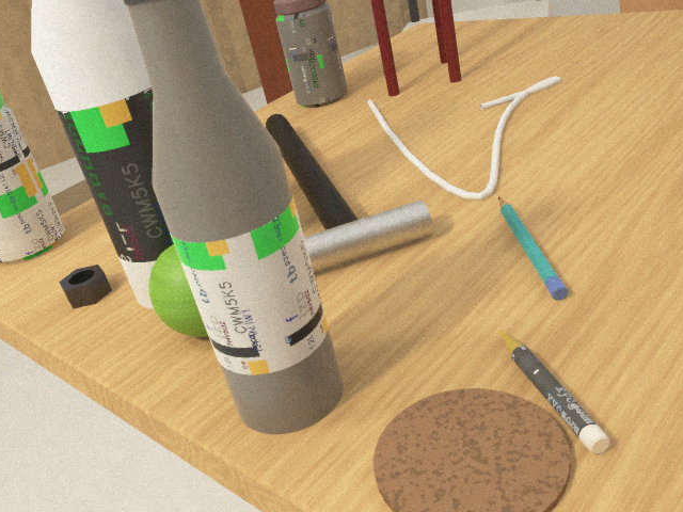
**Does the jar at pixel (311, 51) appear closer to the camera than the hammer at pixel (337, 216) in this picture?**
No

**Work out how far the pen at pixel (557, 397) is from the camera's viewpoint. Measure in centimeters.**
That's 32.6 cm.

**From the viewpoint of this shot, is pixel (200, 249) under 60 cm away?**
Yes

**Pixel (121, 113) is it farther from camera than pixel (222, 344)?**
Yes

